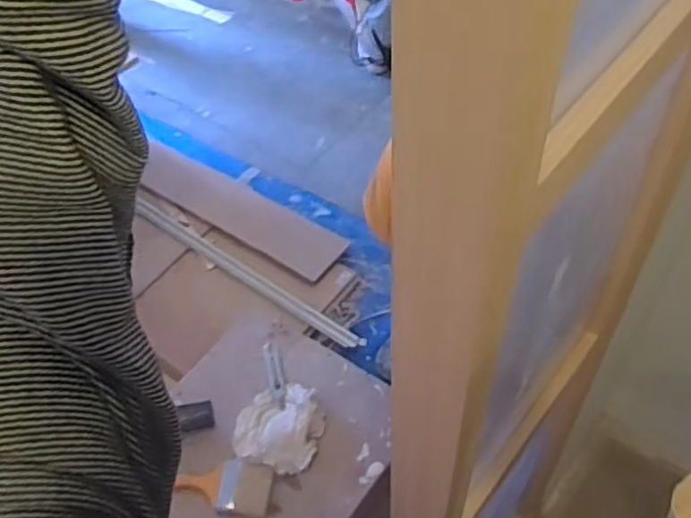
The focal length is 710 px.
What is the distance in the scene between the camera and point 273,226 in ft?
8.45

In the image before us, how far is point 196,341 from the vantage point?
2.31 metres

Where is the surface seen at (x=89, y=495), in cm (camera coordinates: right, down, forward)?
(-8.2, 7.6, 22.2)

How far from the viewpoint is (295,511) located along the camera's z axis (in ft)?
4.35

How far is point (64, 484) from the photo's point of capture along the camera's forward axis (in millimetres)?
216

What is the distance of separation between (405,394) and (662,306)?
5.331ft

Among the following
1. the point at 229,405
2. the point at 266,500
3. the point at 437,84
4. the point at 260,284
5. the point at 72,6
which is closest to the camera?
the point at 72,6

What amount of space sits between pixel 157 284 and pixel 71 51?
7.432ft

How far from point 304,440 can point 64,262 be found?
4.027 feet

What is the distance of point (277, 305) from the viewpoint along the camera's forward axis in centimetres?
237.1

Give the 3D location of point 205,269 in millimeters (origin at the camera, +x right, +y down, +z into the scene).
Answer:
(-489, 38, 2440)

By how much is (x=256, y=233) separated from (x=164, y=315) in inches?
17.78

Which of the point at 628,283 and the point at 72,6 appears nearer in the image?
the point at 72,6

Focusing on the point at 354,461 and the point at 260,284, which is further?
the point at 260,284

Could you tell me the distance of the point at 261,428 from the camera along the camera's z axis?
1.41 m

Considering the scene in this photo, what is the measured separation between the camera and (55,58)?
18.6 centimetres

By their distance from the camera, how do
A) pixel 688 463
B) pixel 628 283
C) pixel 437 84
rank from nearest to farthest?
pixel 437 84
pixel 628 283
pixel 688 463

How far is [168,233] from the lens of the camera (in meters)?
2.50

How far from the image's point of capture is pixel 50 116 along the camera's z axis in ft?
0.64

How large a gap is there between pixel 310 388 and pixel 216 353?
24.8 centimetres

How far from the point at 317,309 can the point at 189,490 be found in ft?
3.50

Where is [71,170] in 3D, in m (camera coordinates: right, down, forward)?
(-0.081, -0.026, 0.205)

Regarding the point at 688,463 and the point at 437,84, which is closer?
the point at 437,84
